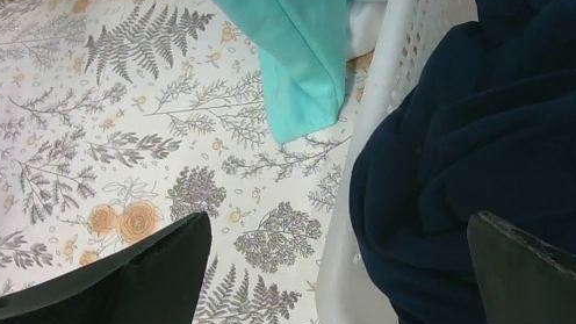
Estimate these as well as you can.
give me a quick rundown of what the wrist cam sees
A white plastic basket with dark navy fabric in it sits on the right, on top of a white cloth printed with grey ferns and orange flowers. A piece of turquoise fabric lies at the top, left of the basket. Two dark gripper fingers show at the bottom left and bottom right.
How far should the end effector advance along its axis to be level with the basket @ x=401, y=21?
~6.9 inches
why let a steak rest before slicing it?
Resting helps the meat hold on to its juices, so less runs out when you cut it.
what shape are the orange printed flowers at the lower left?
They're roughly round, like rose blooms.
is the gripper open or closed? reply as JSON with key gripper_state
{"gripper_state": "open"}
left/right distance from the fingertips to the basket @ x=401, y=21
1.5 inches right
